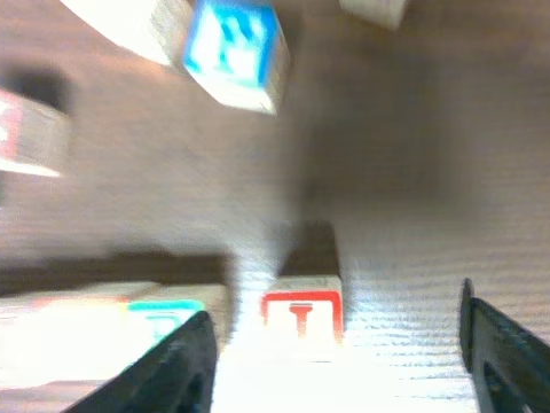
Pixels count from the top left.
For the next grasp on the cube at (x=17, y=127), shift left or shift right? Left!
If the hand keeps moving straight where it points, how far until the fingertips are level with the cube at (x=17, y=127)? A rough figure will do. 3 inches ahead.
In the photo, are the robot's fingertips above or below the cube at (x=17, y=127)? The robot's fingertips appear below the cube at (x=17, y=127) in the photo.
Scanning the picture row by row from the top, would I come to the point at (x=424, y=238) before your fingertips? Yes.
